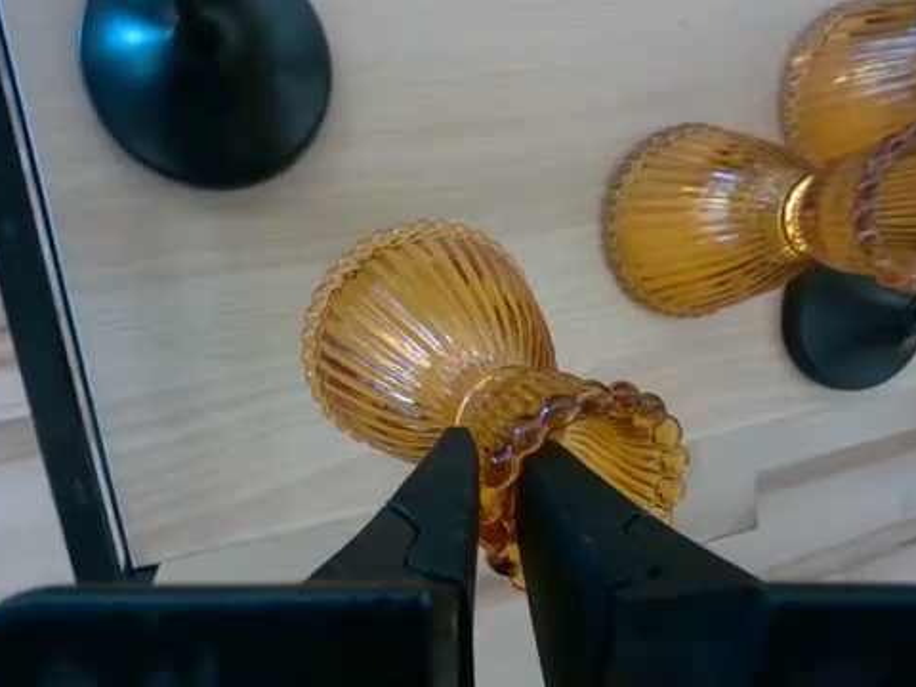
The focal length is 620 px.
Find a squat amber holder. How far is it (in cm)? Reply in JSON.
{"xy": [901, 63], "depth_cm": 20.1}
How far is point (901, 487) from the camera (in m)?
0.46
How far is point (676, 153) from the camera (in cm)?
20.2
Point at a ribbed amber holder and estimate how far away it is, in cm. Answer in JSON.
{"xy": [724, 210], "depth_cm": 18.7}
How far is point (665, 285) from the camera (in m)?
0.21
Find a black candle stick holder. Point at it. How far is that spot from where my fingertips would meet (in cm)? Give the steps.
Where the fingertips would meet: at (495, 457), depth ≈ 11.0 cm
Black candle stick holder: at (207, 69), depth ≈ 16.9 cm
Forward = object depth − fingertip depth = 16.9 − 11.0 = 5.9 cm
Right of the fingertips ≈ -7.4 cm
Down from the fingertips ≈ -9.6 cm
Distance = √(forward² + right² + down²) = √(5.9² + (-7.4)² + (-9.6)²) = 13.5 cm
